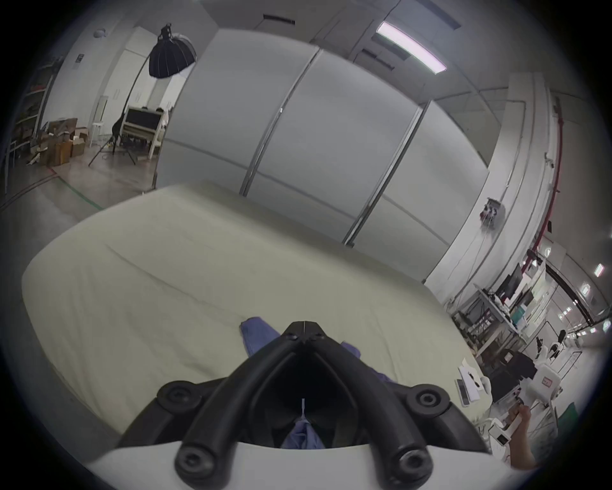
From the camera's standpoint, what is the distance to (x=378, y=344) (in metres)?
0.52

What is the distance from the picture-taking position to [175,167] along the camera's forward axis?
1254mm

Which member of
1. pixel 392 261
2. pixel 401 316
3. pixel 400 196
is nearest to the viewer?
pixel 401 316

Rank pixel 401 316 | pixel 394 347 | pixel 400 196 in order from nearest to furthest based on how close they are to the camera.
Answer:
1. pixel 394 347
2. pixel 401 316
3. pixel 400 196

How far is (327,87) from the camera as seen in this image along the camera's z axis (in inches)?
41.04

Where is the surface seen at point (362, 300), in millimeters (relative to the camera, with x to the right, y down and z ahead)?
(235, 226, 707)

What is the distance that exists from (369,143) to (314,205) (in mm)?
694

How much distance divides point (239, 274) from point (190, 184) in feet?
2.29

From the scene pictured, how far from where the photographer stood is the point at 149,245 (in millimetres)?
387

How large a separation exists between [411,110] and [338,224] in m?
1.25

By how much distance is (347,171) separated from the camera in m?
1.35

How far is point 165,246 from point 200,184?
0.64 metres

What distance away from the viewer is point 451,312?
73.00 inches

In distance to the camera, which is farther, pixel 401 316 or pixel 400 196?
pixel 400 196

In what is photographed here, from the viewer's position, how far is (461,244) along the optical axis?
1.94 m

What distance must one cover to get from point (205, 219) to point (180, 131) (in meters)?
1.22

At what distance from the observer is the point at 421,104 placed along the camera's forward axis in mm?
1081

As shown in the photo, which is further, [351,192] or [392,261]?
[392,261]

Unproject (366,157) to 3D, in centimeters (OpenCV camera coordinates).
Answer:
(48.6, -71.3, 130.1)

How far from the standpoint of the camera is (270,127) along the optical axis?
1.18 metres

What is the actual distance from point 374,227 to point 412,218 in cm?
41.4

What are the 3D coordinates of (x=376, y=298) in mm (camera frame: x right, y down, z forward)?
(321, 242, 764)

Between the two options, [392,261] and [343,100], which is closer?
[343,100]
